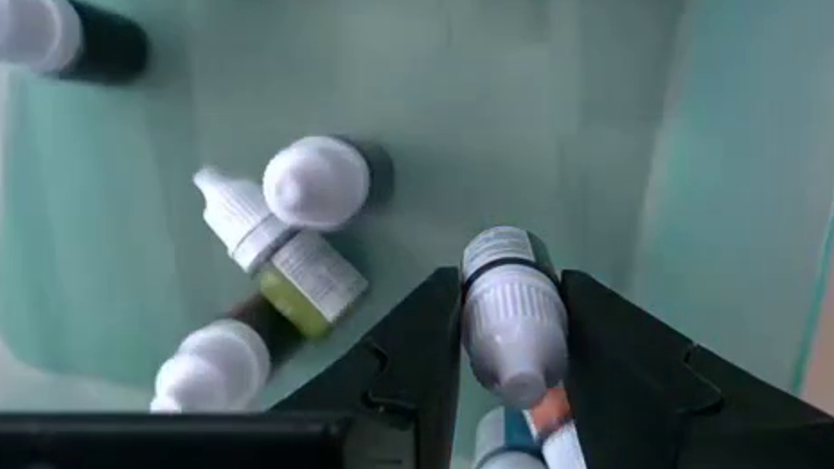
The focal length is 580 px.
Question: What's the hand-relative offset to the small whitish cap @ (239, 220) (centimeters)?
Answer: Left 6 centimetres, then up 1 centimetre, then forward 2 centimetres

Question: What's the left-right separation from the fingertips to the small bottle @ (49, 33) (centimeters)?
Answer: Left 10 centimetres

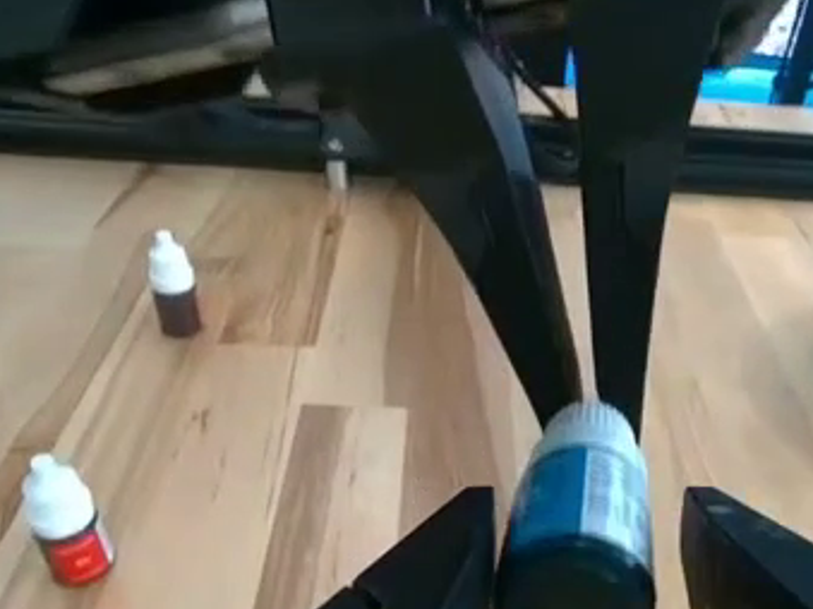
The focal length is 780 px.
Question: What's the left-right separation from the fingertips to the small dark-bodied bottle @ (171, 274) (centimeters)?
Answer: Left 17 centimetres

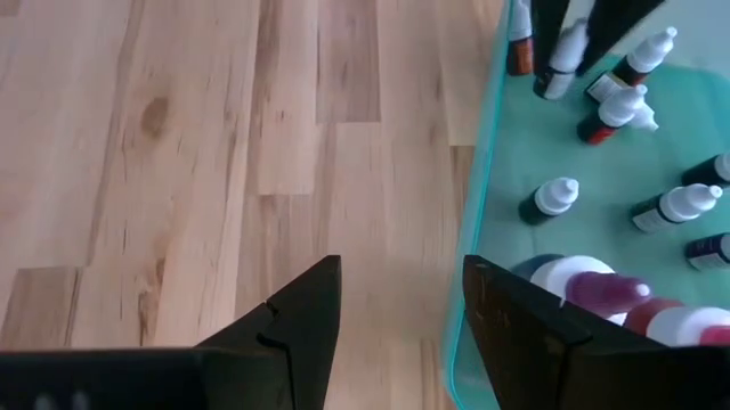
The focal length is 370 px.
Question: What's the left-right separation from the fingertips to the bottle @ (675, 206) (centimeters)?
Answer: Right 16 centimetres

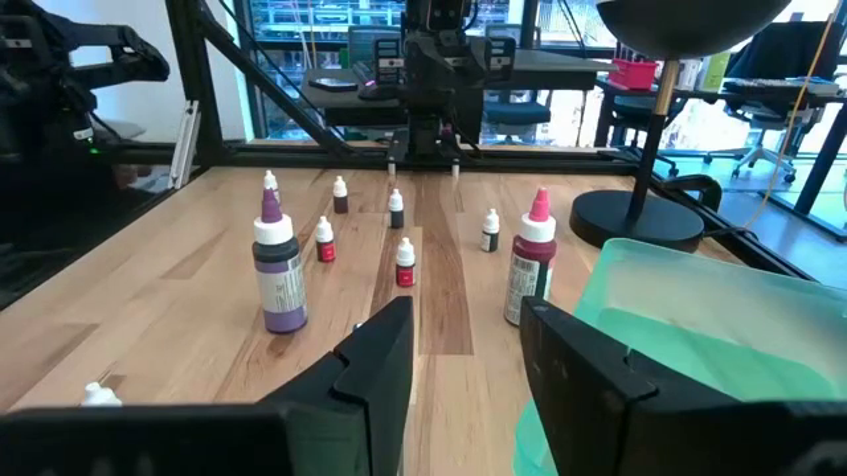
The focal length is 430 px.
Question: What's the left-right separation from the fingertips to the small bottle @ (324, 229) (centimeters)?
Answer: Left 12 centimetres

